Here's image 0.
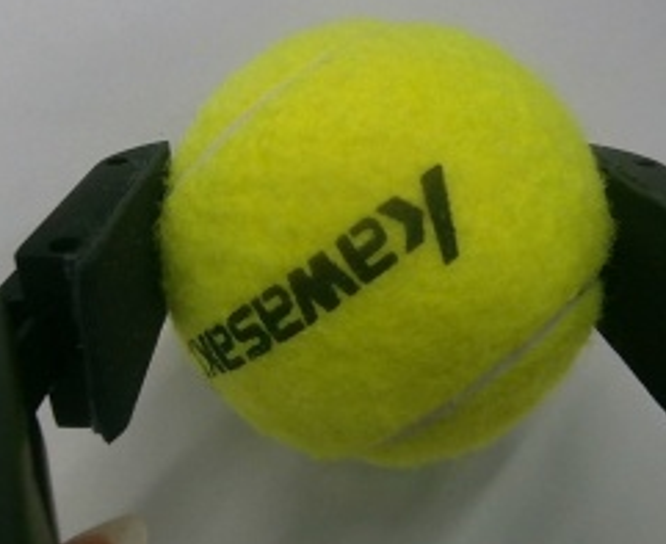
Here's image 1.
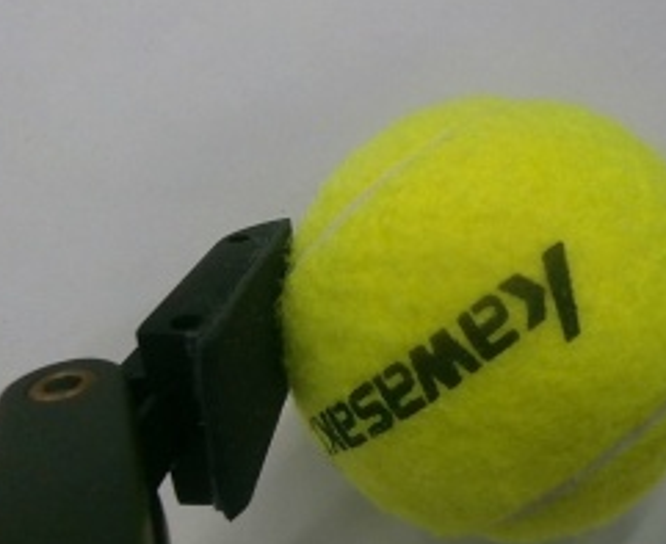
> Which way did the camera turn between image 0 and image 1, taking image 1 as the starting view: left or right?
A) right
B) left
A) right
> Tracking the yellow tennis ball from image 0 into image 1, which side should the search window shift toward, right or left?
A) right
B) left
A) right
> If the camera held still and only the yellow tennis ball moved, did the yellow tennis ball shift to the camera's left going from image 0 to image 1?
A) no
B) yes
A) no
